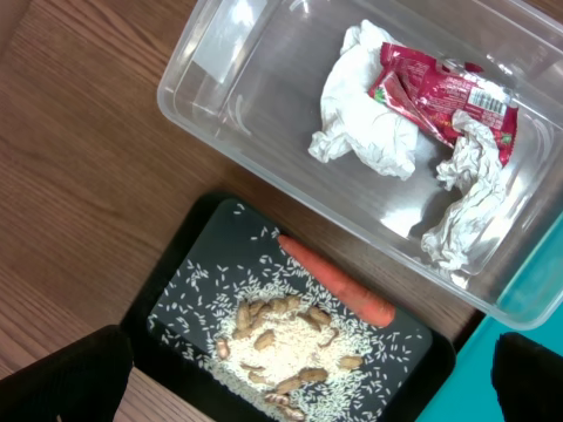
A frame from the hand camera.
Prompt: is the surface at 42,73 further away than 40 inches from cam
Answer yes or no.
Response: no

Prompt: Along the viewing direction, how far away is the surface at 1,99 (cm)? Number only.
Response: 40.8

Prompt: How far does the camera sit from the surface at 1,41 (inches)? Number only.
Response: 15.8

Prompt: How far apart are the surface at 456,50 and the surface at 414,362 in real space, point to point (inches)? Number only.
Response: 11.6

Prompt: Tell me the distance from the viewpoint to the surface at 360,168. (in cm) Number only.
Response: 35.5

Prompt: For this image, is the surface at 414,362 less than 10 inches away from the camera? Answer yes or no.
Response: no

